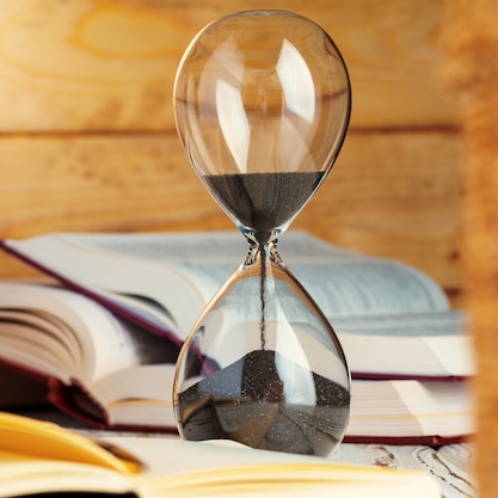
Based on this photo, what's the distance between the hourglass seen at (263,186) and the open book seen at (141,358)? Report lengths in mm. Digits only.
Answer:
161
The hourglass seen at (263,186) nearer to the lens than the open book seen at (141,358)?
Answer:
Yes.
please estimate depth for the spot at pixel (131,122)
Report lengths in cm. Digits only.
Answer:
94.3
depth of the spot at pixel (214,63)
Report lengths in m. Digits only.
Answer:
0.558
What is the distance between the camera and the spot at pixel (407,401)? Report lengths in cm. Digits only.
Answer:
62.0
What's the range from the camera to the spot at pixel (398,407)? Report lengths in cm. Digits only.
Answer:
62.0
